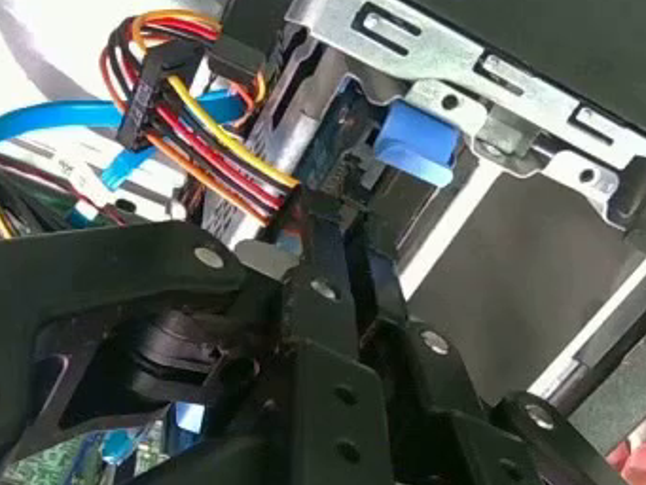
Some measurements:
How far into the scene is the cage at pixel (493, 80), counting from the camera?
I'd estimate 140 mm.
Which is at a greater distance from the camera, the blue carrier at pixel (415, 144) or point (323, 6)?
The blue carrier at pixel (415, 144) lies farther out.
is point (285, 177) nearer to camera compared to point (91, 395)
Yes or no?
no
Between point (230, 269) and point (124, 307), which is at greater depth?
It's point (230, 269).
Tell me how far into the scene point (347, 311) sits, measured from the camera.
Maybe 118 mm.
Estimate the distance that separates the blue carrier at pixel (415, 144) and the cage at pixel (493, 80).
Straight line: 22 mm.
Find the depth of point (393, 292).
140 mm or so.
